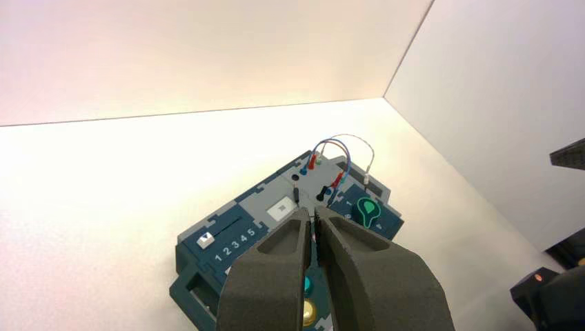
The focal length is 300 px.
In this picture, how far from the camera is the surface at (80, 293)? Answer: It's 39.5 cm away.
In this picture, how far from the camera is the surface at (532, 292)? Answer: It's 43.8 cm away.
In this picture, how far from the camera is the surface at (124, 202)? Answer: It's 50.2 cm away.
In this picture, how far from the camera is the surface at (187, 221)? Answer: It's 50.8 cm away.
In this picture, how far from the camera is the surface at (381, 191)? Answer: It's 55.6 cm away.
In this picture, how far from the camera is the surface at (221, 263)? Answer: It's 38.2 cm away.
